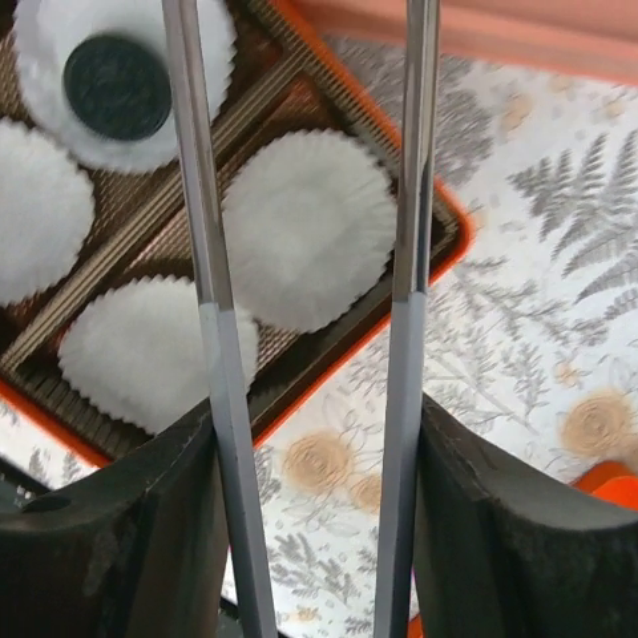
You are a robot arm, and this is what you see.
For horizontal centring in the photo, must the white paper liner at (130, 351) travel left or right? Answer: Right.
Would the fingertips undershoot the level of the white paper liner were the gripper moved 21 cm forward along its axis? Answer: No.
